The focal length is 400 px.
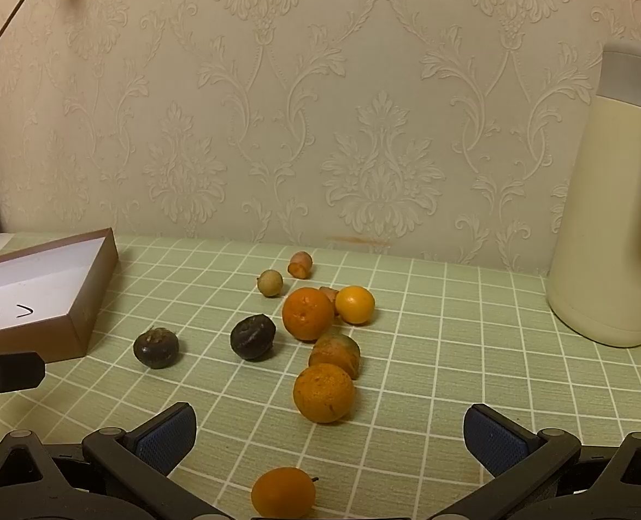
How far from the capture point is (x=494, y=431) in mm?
104

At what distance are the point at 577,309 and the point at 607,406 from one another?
103 mm

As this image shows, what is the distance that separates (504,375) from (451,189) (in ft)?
0.74

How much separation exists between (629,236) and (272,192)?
396 millimetres

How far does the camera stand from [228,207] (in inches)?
20.97

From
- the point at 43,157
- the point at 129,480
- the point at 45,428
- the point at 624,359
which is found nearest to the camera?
the point at 129,480

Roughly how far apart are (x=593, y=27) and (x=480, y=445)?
1.423 ft

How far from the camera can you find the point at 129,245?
1.773ft

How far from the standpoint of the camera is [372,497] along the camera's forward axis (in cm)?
20.5

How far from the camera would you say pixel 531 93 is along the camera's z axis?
1.198 ft

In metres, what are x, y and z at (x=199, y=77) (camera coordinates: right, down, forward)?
(-0.150, -0.231, 0.462)

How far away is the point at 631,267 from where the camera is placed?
0.876ft

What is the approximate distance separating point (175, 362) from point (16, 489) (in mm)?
280

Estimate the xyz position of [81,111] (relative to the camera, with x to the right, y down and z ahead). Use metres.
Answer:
(-0.366, -0.240, 0.527)

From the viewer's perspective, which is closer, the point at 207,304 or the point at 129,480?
the point at 129,480

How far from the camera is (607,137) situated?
264 mm

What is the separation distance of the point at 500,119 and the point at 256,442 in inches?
15.15

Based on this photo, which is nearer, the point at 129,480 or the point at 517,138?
the point at 129,480

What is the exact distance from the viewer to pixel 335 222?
500mm

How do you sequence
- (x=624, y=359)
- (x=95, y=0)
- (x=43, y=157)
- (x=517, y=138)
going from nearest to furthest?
(x=624, y=359) < (x=517, y=138) < (x=95, y=0) < (x=43, y=157)

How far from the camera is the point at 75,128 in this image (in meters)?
0.54

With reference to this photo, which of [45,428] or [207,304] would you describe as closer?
[45,428]

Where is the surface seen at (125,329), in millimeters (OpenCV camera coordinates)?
(-190, 64, 364)
